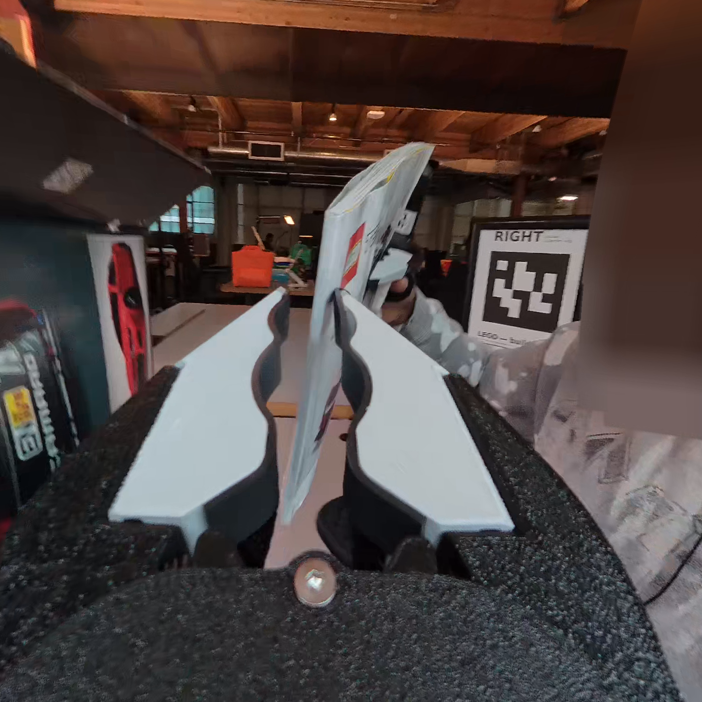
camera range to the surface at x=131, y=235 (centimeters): 25
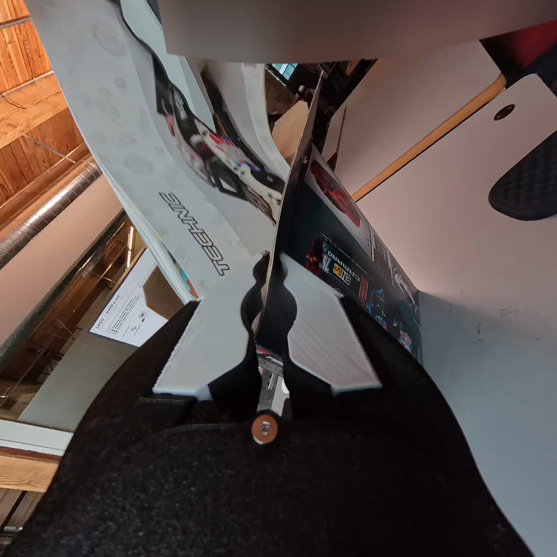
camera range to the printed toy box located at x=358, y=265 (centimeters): 26
